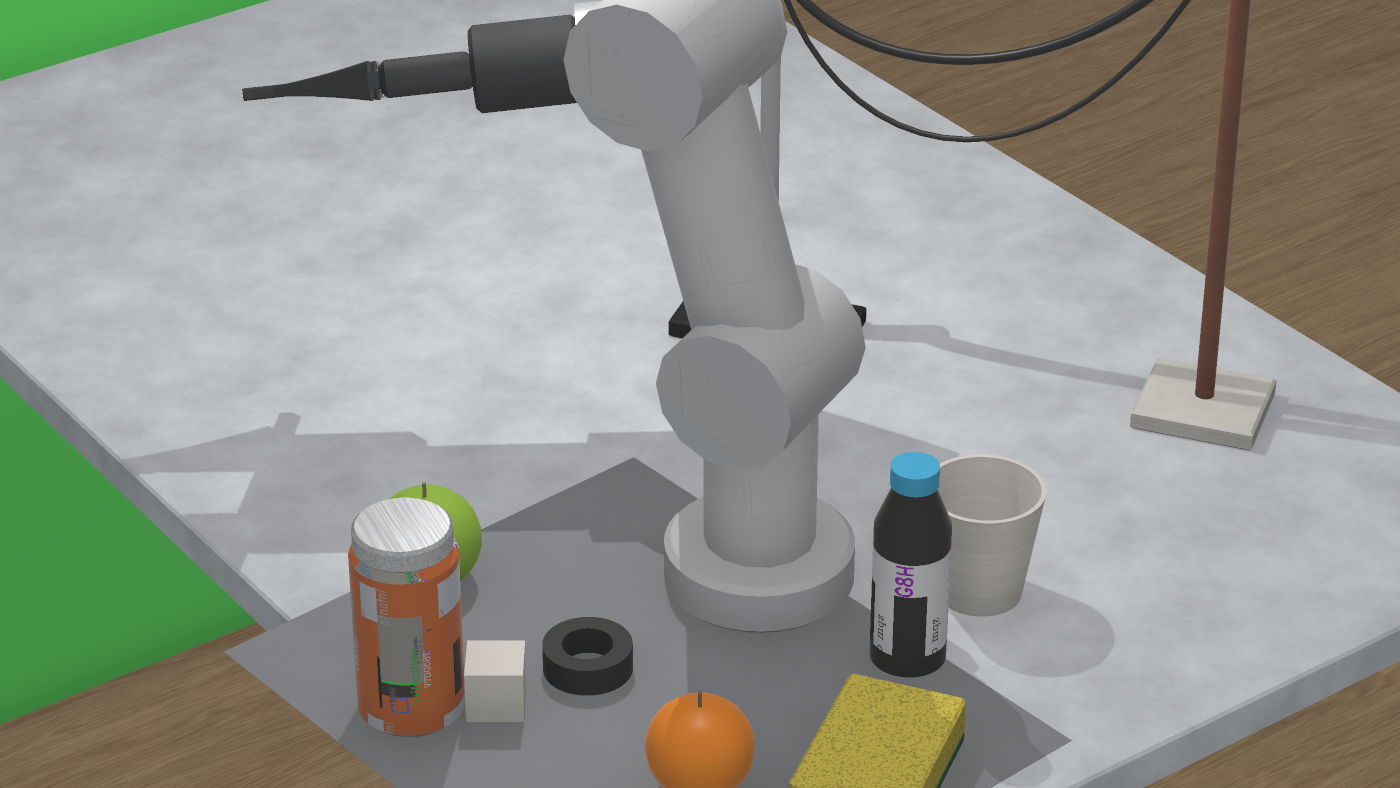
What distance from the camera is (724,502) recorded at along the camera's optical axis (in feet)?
7.330

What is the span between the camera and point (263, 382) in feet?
8.201

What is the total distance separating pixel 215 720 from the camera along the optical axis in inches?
125.37

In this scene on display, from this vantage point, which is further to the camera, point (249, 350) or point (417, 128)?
point (417, 128)

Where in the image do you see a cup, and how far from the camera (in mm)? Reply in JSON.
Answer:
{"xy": [990, 530], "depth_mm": 2218}

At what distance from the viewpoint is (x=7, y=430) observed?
3.040 meters

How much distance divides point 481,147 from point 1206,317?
0.646 meters

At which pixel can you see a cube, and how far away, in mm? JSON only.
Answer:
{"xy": [495, 681], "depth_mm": 2158}

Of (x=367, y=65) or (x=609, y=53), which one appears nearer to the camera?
(x=609, y=53)

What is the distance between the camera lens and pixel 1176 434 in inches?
96.04

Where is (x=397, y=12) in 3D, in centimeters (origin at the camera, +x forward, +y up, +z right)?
(298.5, 31.8, -25.2)

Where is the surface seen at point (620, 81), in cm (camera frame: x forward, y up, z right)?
(209.4, 18.3, -4.7)

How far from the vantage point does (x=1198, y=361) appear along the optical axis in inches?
96.23

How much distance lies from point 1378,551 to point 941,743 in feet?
1.264

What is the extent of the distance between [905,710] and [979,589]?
5.70 inches

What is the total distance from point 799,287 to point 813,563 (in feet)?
0.605

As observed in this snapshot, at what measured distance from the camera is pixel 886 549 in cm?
216.9

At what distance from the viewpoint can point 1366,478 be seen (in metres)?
2.400

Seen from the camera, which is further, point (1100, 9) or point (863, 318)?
point (1100, 9)
